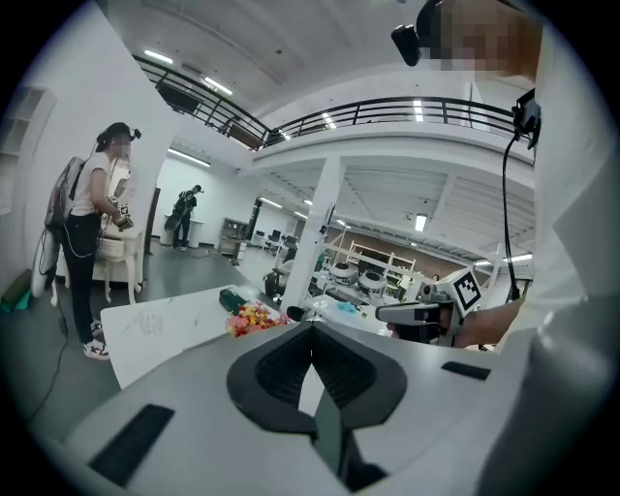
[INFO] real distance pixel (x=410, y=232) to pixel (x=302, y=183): 3.25 metres.
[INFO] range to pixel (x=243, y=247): 4.62 metres.
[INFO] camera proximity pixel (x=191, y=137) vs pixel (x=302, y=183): Pixel (x=191, y=137).
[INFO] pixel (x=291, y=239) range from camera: 5.30 metres.
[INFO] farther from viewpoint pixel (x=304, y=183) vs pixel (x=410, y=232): Pixel (x=304, y=183).
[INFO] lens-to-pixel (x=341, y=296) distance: 2.49 metres.
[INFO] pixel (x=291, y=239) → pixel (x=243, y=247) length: 1.68 metres.
